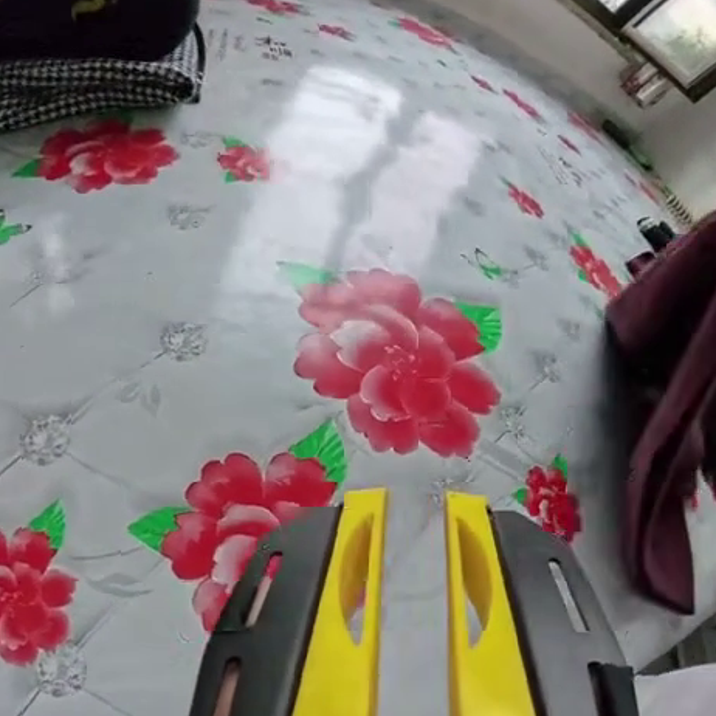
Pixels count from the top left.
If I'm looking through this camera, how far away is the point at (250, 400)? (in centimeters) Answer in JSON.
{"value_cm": 34.4}
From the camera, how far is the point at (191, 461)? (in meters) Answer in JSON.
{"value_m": 0.299}
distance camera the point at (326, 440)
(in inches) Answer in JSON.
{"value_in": 13.9}
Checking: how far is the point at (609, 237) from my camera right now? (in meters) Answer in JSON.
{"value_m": 0.889}
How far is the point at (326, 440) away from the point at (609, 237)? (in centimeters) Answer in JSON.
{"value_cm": 86.8}
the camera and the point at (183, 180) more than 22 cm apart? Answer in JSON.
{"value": true}
